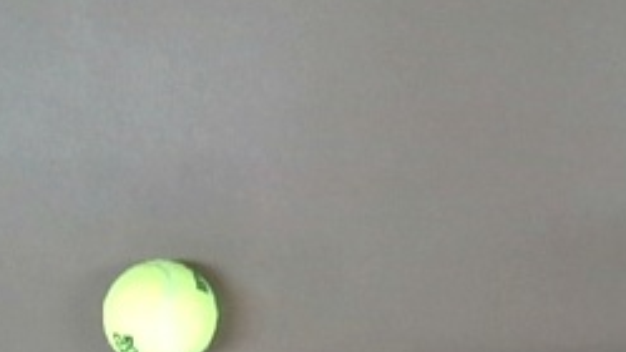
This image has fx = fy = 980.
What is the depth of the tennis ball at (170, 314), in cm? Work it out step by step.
Real size: about 6.7 cm
Edges: (104, 314), (217, 314)
Size in pixels = 217 - 104 = 113 px
Distance from the camera = focal length * real size / size in pixels = 980 * 6.7 / 113 = 58.1 cm
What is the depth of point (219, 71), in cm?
61.8
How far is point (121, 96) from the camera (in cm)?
61.9
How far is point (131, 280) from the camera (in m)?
0.59
